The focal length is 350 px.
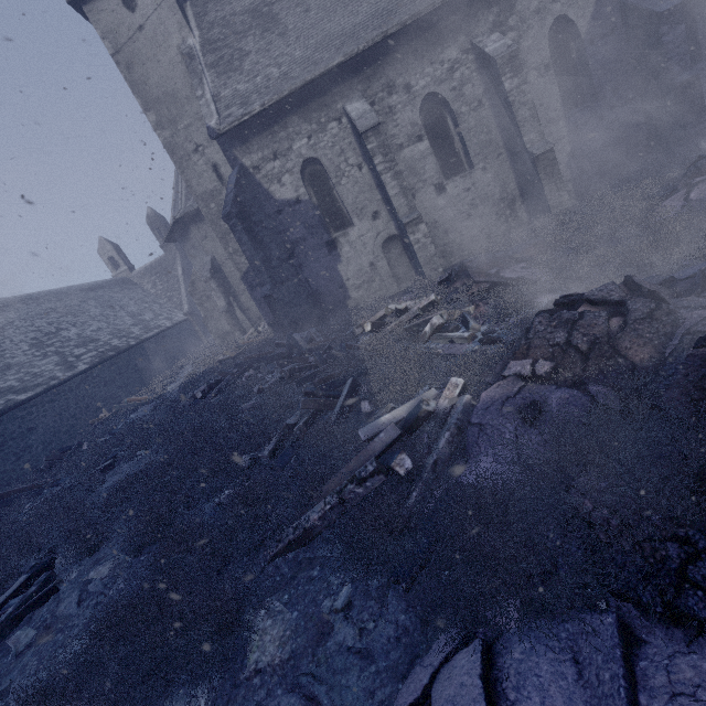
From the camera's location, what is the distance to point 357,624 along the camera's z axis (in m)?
2.65

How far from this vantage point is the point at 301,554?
11.9 feet

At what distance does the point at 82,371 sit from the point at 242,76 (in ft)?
50.1

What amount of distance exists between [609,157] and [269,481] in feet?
48.0

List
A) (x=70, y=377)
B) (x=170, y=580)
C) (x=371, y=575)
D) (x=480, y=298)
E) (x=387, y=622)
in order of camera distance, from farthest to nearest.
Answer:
(x=70, y=377)
(x=480, y=298)
(x=170, y=580)
(x=371, y=575)
(x=387, y=622)

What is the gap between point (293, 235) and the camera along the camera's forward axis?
41.0 ft

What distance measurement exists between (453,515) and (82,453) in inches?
548

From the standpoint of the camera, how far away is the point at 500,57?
10031 millimetres

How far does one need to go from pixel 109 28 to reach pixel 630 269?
714 inches

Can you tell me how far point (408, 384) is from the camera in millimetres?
5066

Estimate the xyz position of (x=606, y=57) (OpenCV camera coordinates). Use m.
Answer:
(7.89, -9.20, 11.00)

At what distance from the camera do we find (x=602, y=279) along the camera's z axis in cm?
533

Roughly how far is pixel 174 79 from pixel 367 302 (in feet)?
36.3

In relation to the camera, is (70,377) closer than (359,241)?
No

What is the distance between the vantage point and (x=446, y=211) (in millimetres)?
12312

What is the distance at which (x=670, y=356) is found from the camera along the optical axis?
315 centimetres

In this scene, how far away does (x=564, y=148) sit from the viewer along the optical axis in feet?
38.5

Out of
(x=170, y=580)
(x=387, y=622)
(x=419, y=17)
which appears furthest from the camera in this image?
(x=419, y=17)

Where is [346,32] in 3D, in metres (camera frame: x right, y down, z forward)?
(-0.19, -9.99, 11.00)

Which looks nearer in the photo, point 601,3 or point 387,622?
point 387,622

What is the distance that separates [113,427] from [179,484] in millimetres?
11227

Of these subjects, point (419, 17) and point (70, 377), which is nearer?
point (419, 17)

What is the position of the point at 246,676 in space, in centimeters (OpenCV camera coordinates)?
(-80, 245, 267)
